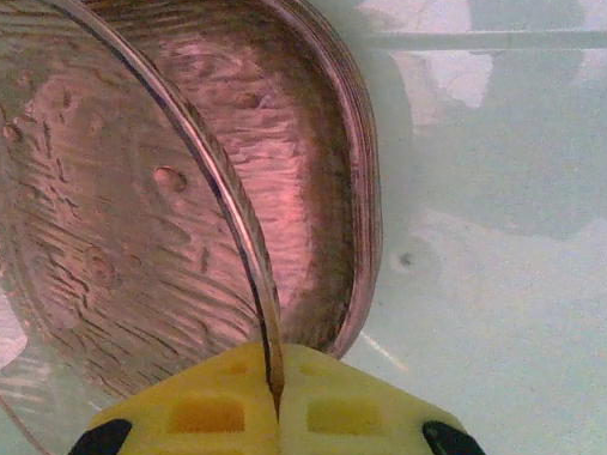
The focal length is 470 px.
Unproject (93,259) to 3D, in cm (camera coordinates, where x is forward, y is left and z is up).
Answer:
(16.9, 7.7, -1.2)

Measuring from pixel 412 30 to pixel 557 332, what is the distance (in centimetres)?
10.8

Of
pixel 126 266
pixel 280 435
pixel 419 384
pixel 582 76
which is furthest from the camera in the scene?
pixel 419 384

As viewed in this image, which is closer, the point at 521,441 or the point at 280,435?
the point at 280,435

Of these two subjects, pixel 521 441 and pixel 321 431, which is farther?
pixel 521 441

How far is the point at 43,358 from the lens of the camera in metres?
0.197

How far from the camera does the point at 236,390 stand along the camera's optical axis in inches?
2.90

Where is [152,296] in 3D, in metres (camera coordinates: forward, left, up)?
(0.161, 0.052, -0.024)

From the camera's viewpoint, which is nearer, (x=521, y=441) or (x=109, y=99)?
(x=109, y=99)

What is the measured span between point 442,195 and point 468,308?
0.137 feet

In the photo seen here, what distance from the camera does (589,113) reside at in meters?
0.136

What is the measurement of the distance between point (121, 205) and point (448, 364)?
131 millimetres

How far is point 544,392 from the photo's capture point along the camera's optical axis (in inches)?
6.70

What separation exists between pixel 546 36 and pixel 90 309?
0.178 metres

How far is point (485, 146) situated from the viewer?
148 millimetres

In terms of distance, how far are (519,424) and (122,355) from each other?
14.8cm

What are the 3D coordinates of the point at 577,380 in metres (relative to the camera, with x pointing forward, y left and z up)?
(0.164, -0.091, -0.051)

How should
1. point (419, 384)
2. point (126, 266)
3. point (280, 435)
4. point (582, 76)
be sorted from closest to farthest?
point (280, 435) → point (582, 76) → point (126, 266) → point (419, 384)

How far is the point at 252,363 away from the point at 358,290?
5.9 centimetres

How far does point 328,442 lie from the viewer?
6.2cm

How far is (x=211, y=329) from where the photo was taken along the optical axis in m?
0.154

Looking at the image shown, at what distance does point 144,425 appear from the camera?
0.064m

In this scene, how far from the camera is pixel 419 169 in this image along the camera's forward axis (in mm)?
158
